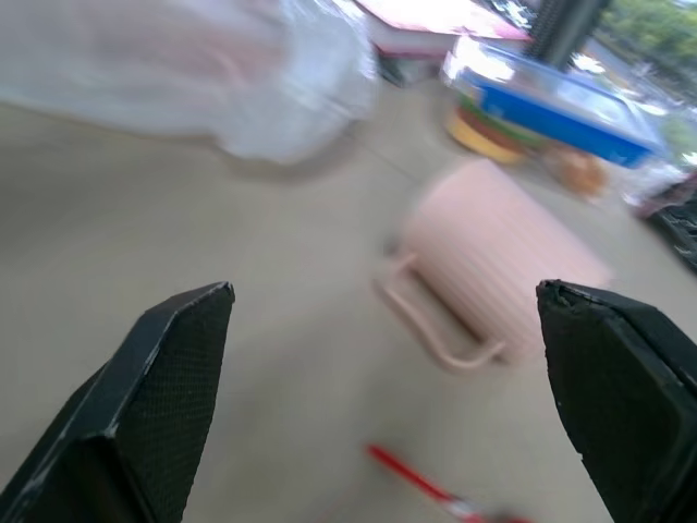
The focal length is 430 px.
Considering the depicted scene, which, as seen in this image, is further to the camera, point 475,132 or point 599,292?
point 475,132

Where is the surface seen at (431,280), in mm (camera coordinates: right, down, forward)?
(47, 10, 231)

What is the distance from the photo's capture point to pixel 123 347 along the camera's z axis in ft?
0.22

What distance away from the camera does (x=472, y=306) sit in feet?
0.71

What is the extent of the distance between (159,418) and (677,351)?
78 millimetres

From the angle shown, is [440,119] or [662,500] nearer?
[662,500]

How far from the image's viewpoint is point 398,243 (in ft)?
0.84

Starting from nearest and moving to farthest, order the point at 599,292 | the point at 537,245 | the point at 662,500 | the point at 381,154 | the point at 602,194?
1. the point at 662,500
2. the point at 599,292
3. the point at 537,245
4. the point at 381,154
5. the point at 602,194

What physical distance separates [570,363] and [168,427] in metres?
0.07

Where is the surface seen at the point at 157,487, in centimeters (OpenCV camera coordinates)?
(-2.8, 3.4, 6.4)

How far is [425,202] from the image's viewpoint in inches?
8.57

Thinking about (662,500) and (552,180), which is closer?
(662,500)

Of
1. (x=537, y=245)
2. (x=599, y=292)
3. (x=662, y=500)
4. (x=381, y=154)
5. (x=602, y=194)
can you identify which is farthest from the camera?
(x=602, y=194)

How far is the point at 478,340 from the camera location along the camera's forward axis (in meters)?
0.22

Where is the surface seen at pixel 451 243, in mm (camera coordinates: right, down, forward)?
(53, -9, 212)

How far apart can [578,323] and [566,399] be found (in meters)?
0.02

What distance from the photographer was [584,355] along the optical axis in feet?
0.26

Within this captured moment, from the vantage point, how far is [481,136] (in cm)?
40.2

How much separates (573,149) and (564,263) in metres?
0.25

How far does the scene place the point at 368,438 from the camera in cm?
16.4

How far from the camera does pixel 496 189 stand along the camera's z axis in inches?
8.59

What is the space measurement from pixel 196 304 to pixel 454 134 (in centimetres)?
37.8
